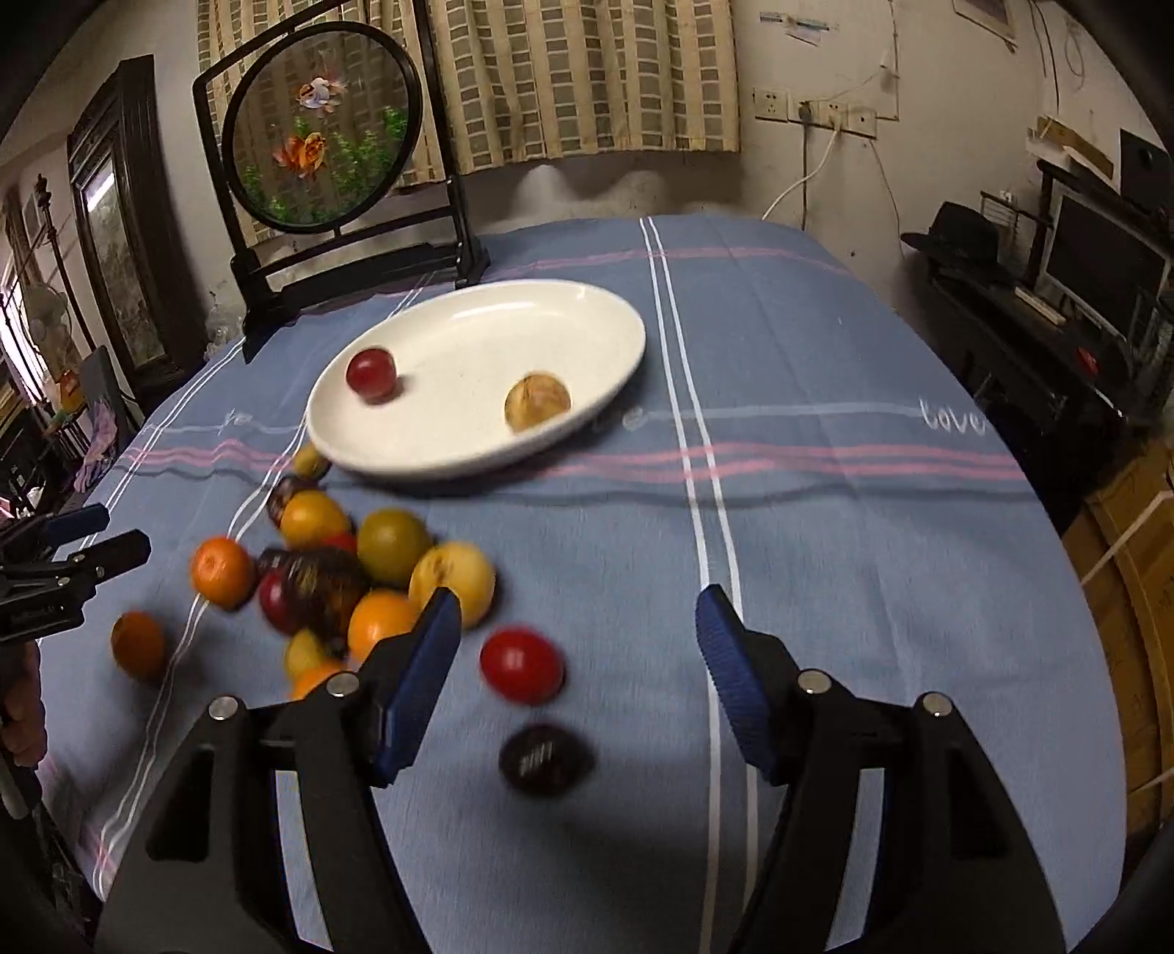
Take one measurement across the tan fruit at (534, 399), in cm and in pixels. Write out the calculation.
True size ≈ 3.9 cm
Edges: (504, 412), (565, 386)
Size in the image = √((565 − 504)² + (412 − 386)²) = 66 px
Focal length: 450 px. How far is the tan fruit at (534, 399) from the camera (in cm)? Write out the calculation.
Distance = focal length × true size ÷ size in the image = 450 × 3.9 ÷ 66 = 26.6 cm
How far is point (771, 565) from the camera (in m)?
0.19
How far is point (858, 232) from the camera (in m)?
0.91
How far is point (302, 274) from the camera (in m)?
1.12
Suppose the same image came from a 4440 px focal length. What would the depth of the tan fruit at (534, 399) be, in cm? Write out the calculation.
Distance = focal length × true size ÷ size in the image = 4440 × 3.9 ÷ 66 = 262.4 cm
